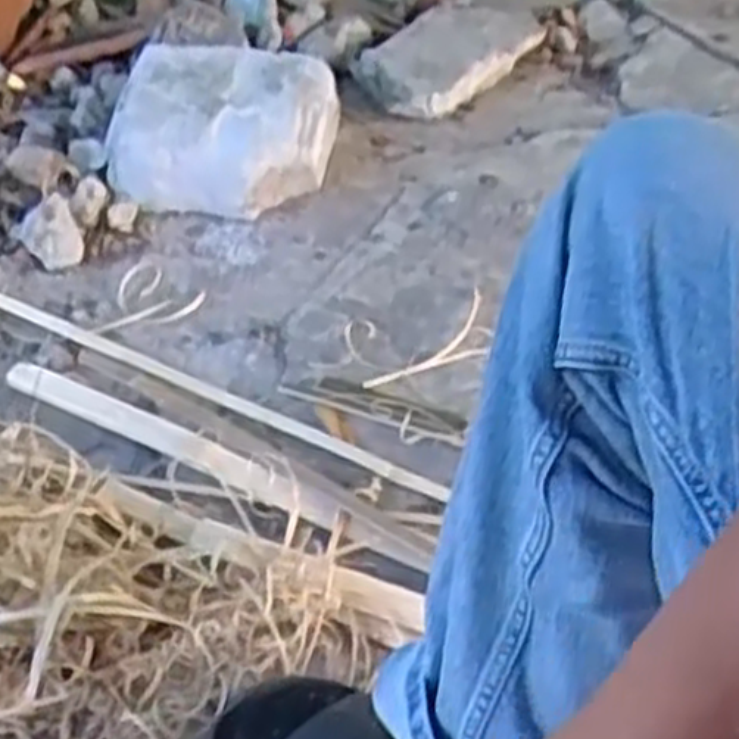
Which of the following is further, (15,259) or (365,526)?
(15,259)

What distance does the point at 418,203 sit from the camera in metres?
1.297

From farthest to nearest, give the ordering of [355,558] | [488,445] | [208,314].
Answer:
[208,314]
[355,558]
[488,445]

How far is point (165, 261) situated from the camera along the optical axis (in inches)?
49.99

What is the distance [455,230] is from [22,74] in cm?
60.3

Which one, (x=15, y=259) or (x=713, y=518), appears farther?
(x=15, y=259)

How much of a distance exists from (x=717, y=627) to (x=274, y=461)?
63.4 centimetres

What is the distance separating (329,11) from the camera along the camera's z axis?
1.551 metres

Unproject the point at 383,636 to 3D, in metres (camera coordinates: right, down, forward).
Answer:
(0.011, 0.202, 0.885)

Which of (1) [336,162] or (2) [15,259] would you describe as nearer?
(2) [15,259]

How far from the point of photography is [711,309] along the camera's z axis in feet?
1.568

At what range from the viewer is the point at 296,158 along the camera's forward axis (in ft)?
4.185

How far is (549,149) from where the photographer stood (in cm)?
132.5

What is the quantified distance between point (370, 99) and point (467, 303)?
15.47 inches

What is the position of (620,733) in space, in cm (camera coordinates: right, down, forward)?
(7.8, 11.2, 36.0)

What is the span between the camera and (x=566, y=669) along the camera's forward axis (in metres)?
0.604

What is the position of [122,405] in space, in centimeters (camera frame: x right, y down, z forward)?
(-22.4, 3.2, 106.8)

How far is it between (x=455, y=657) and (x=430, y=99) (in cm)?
89.7

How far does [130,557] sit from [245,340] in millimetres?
309

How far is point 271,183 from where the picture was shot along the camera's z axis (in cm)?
126.1

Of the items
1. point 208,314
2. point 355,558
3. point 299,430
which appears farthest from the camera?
point 208,314

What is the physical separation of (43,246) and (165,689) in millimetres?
572

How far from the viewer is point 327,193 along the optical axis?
1.342 m
